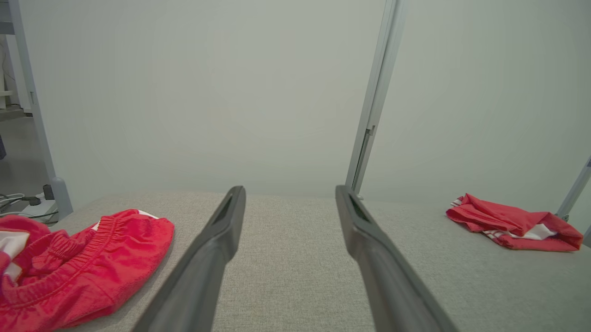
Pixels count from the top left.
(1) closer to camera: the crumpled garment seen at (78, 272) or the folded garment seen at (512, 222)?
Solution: crumpled garment
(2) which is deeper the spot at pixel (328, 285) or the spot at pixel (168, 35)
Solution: spot at pixel (168, 35)
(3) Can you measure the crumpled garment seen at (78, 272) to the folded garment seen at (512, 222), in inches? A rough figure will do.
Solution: 26
